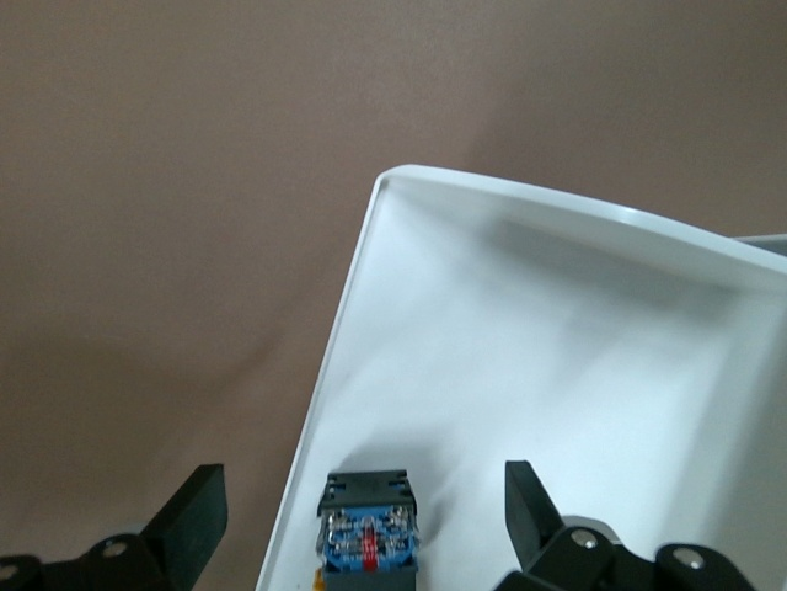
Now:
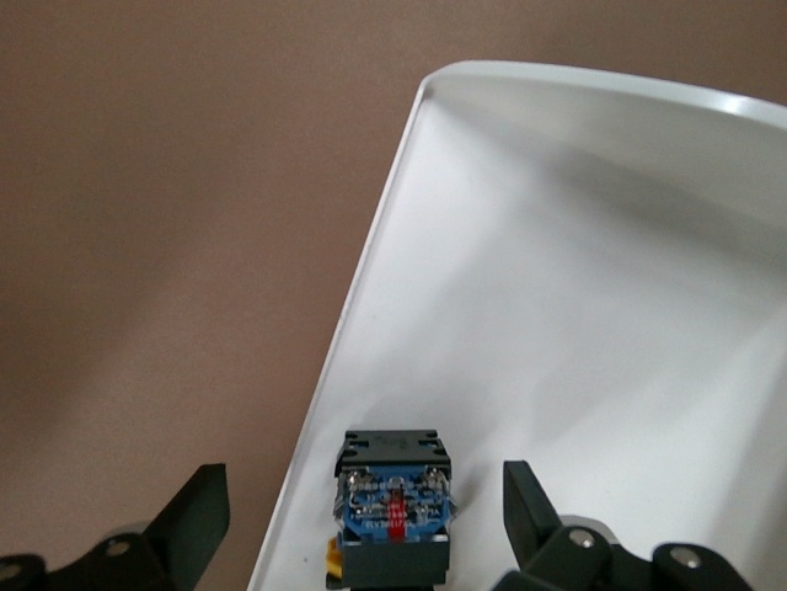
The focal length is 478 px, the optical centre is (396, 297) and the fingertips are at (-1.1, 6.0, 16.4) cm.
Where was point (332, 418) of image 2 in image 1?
[316, 460]
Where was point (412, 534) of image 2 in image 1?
[383, 565]
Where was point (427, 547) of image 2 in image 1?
[396, 575]
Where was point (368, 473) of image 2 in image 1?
[343, 515]
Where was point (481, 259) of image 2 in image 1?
[438, 324]
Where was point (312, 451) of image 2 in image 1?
[301, 488]
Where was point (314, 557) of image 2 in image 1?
[304, 584]
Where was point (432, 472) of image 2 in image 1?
[398, 511]
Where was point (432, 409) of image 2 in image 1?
[401, 452]
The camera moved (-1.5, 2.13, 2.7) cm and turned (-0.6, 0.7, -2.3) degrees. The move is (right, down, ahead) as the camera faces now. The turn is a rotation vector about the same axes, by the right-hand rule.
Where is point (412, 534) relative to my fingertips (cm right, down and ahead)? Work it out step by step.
Match in image 1: (383, 565)
Lens distortion: small
With the camera's turn undone = (383, 565) rotated by (0.6, -0.7, 2.3) degrees = (367, 558)
Shift in x = 367 − 412 = -45 px
Pixels from centre = 367 − 396 = -29 px
Depth = (focal length × move right − pixels from centre × move ahead) / shift = (478 × (-1.5) − (-29) × 2.7) / (-45) = (-717 − (-78.3)) / (-45) = -638.7 / (-45) = 14.2 cm
Right of the camera = (x − centre x) × depth / focal length = (412 − 396) × 14.2 / 478 = 0.5 cm
Down from the camera = (y − centre y) × depth / focal length = (534 − 297) × 14.2 / 478 = 7.0 cm
From the fingertips = (right, down, depth) − fingertips = (0.5, 7.0, 14.2) − (-1.1, 6.0, 16.4) = (1.6, 1.0, -2.2) cm
Between the fingers? yes
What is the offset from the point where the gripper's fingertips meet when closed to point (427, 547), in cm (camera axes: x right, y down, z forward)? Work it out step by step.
Match in image 1: (396, 575)
Lens distortion: small
With the camera's turn undone = (396, 575) rotated by (0.6, -0.7, 2.3) degrees = (379, 568)
Shift in x = 379 − 427 = -48 px
Pixels from centre = 379 − 396 = -17 px
Depth = (focal length × move right − pixels from centre × move ahead) / shift = (478 × (-1.5) − (-17) × 2.7) / (-48) = (-717 − (-45.9)) / (-48) = -671.1 / (-48) = 14.0 cm
Right of the camera = (x − centre x) × depth / focal length = (427 − 396) × 14.0 / 478 = 0.9 cm
Down from the camera = (y − centre y) × depth / focal length = (547 − 297) × 14.0 / 478 = 7.3 cm
From the fingertips = (right, down, depth) − fingertips = (0.9, 7.3, 14.0) − (-1.1, 6.0, 16.4) = (2.0, 1.3, -2.4) cm
Between the fingers? maybe
